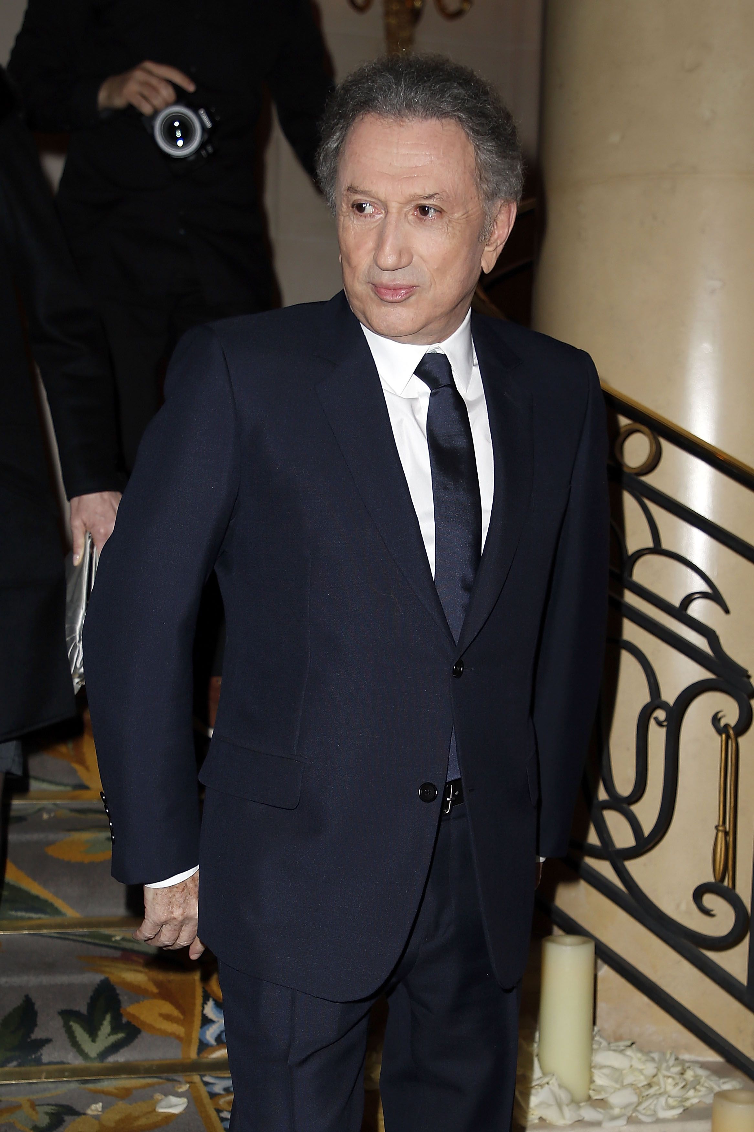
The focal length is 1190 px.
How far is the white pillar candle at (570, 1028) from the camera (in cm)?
229.3
